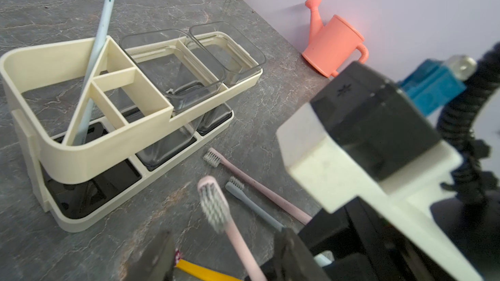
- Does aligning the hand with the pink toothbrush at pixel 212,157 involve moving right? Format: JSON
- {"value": false}
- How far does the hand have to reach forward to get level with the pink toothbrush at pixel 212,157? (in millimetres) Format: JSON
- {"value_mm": 170}
